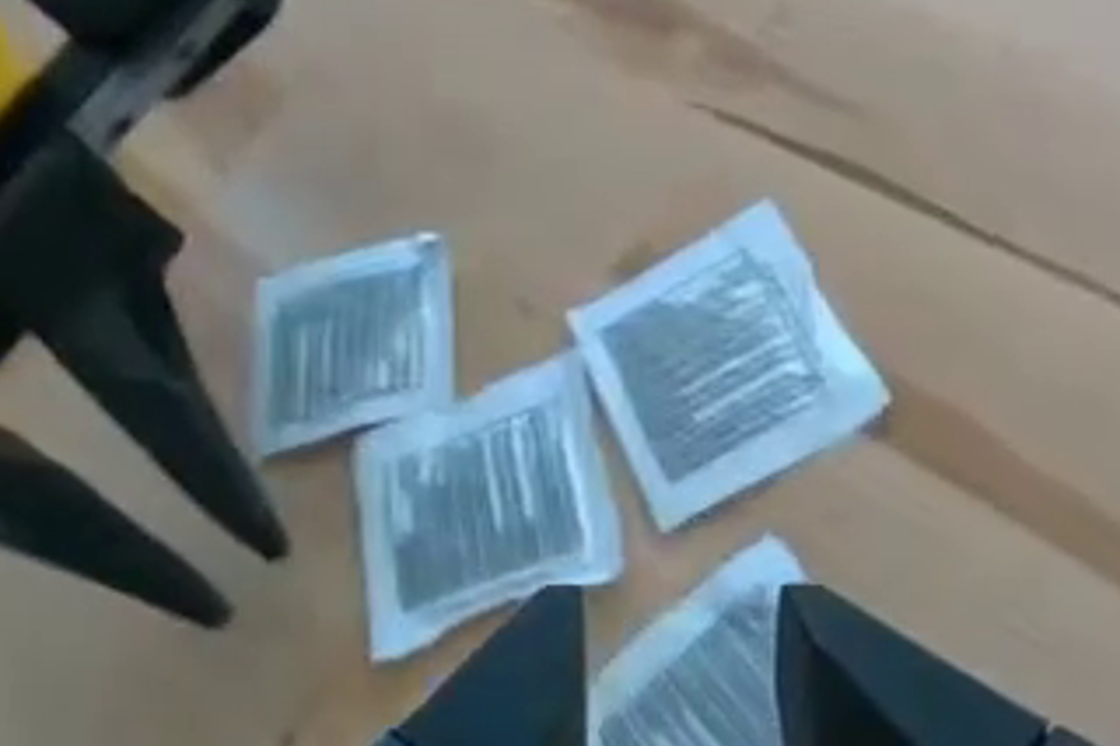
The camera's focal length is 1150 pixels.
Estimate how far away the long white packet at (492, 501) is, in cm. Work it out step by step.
Actual size ≈ 5.4 cm
Endpoints: (363, 549), (599, 462)
Size in the image = √((599 - 363)² + (549 - 462)²) = 252 px
Depth = focal length · actual size / size in the image = 1150 · 5.4 / 252 = 24.6 cm
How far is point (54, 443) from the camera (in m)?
0.30
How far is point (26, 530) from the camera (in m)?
0.21
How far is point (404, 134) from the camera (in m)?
0.29
